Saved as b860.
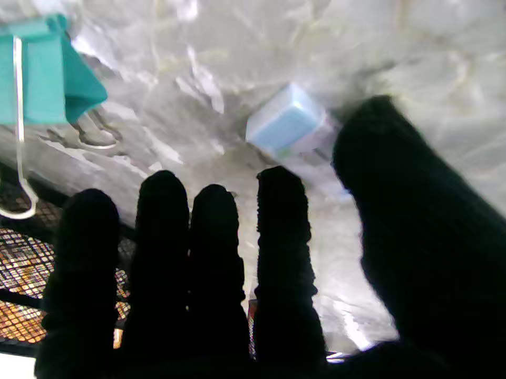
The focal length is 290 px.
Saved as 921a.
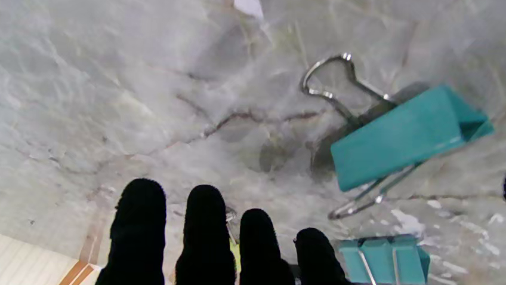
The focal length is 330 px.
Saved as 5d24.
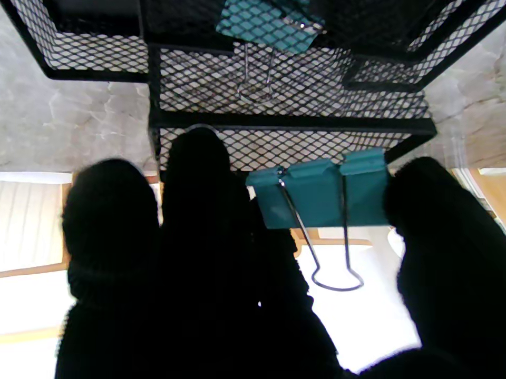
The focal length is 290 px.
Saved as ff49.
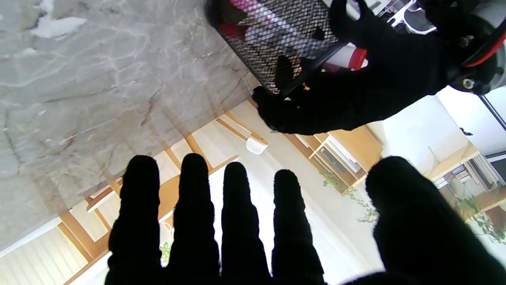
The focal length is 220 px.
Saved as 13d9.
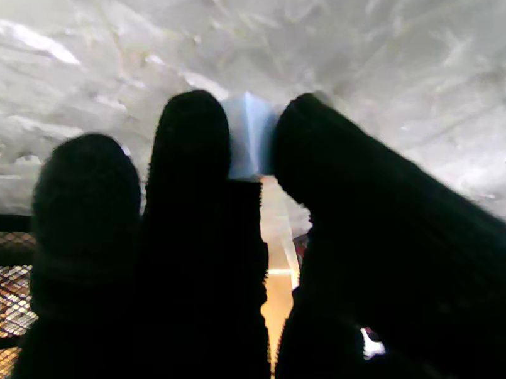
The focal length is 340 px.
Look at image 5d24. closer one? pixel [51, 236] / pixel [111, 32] Pixel [111, 32]
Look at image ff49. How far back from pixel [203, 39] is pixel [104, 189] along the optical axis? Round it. Roughly 20 centimeters
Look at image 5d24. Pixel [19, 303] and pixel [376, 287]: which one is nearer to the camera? Pixel [19, 303]
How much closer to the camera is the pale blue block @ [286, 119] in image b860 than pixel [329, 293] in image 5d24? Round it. 21 centimeters
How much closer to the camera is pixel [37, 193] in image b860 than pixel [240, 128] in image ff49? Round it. 38 centimeters
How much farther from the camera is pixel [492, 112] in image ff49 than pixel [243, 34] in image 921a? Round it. 136 centimeters
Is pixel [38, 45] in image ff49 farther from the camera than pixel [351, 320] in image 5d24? No
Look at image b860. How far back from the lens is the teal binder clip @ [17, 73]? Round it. Roughly 7 centimeters
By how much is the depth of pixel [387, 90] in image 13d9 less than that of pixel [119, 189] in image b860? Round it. 4 centimeters
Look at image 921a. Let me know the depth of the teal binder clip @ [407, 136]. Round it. Roughly 11 centimeters
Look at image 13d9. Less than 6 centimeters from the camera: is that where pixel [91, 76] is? No
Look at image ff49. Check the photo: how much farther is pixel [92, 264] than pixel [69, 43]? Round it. Roughly 24 centimeters
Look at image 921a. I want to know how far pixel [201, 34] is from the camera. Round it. Roughly 11 centimeters
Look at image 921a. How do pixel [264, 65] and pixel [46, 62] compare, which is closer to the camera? Pixel [264, 65]
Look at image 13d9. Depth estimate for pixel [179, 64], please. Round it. Roughly 9 centimeters
